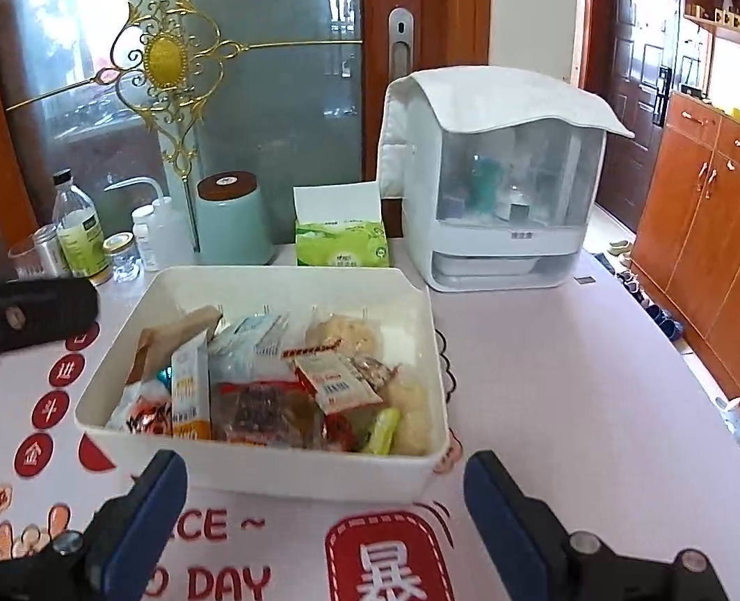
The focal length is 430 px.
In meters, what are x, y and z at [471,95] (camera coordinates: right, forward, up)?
(0.119, 0.436, 0.233)

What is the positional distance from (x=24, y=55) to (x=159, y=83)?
0.862ft

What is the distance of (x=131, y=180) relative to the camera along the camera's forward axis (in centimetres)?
60.7

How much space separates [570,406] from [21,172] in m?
0.912

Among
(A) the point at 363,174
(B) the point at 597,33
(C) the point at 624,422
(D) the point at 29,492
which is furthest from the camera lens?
(B) the point at 597,33

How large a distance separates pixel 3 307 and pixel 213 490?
12.84 inches

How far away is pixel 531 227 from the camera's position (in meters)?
0.530

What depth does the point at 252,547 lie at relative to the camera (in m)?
0.300

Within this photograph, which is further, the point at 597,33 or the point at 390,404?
the point at 597,33

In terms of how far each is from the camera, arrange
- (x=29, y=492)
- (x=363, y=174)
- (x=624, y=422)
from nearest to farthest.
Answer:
(x=29, y=492) → (x=624, y=422) → (x=363, y=174)

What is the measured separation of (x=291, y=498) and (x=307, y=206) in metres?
0.412

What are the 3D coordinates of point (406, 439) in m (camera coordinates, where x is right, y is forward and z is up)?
(0.032, 0.345, -0.116)

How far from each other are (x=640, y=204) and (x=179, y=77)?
287.6 cm

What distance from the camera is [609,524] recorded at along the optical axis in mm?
319

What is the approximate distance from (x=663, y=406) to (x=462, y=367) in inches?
10.94

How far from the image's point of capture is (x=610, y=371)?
483mm

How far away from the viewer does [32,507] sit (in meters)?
0.289

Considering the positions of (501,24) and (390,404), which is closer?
(390,404)

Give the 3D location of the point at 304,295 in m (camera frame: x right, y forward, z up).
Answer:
(-0.076, 0.495, 0.006)

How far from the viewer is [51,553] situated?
0.190ft

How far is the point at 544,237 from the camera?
539 mm

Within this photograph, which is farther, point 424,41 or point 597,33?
point 597,33

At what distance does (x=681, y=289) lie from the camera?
5.564ft
